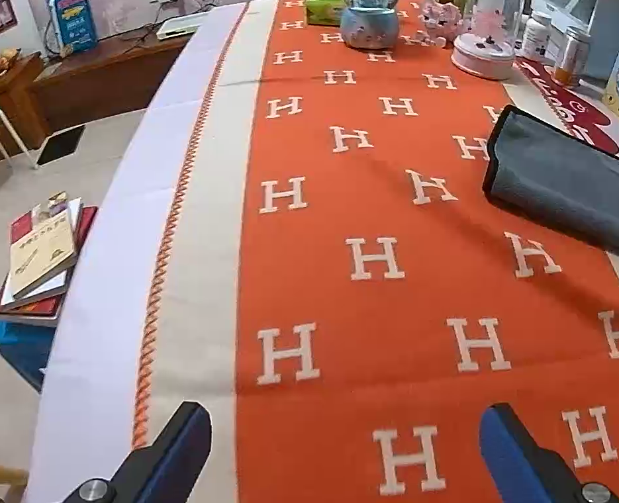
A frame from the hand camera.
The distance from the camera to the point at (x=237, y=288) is 341 millimeters.
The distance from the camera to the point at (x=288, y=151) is 458 millimeters.
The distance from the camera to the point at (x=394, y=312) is 317 millimeters.
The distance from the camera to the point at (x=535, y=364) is 278 millimeters.
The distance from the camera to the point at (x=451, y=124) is 486 millimeters.
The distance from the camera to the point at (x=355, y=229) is 376 millimeters.
